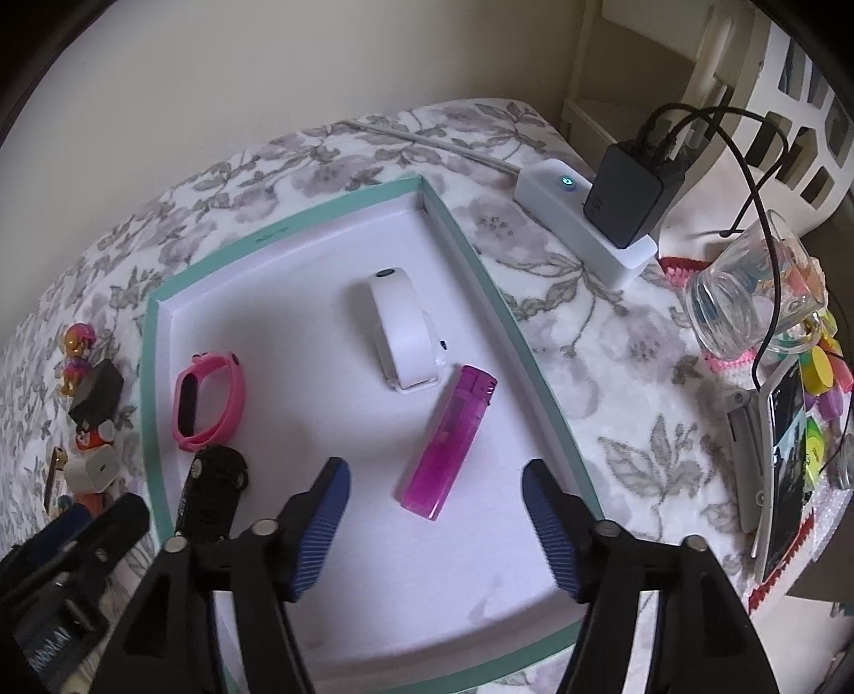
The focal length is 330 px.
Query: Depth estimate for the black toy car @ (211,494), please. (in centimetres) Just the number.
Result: 13.6
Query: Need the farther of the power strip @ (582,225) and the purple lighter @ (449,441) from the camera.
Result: power strip
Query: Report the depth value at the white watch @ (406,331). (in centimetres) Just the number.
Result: 14.0
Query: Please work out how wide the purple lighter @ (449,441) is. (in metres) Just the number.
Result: 0.018
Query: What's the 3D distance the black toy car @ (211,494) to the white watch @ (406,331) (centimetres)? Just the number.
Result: 13.3
